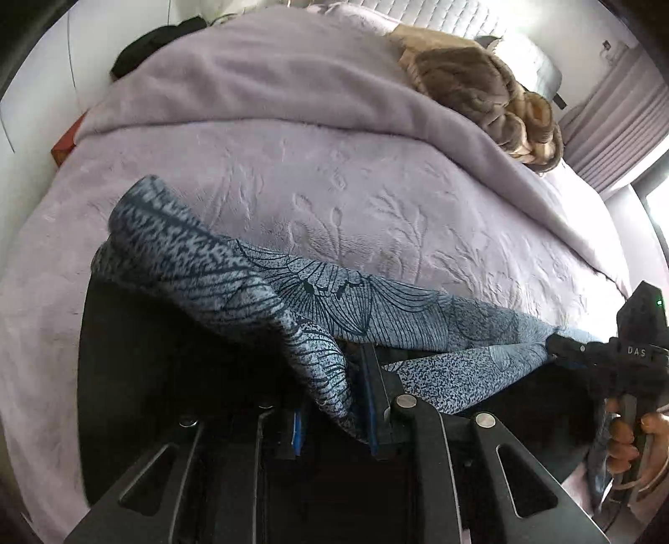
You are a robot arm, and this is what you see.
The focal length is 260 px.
Operator: Please compare the brown fur throw at (481, 92) and the lilac embossed plush bedspread at (376, 201) and say which is nearer to the camera.
Robot: The lilac embossed plush bedspread.
Operator: Please tell me the depth of the spot at pixel (363, 196) as seen from the camera. Answer in centimetres.
Robot: 16.5 centimeters.
Operator: Camera-to-spot at pixel (380, 123) range? Answer in centimetres.
Robot: 18.5 centimeters.
Operator: Distance from camera to the spot at pixel (488, 125): does it exceed 50 centimeters? Return a boolean.
Robot: False
Operator: Is the separation between the spot at pixel (551, 304) and the camera under 10 centimeters? Return a boolean.
Robot: False
Operator: depth of the spot at pixel (501, 303)
Answer in centimetres.
Robot: 18.4 centimeters.
Operator: is the spot at pixel (256, 297) further away than 6 centimeters from cam
Return a boolean.
Robot: True
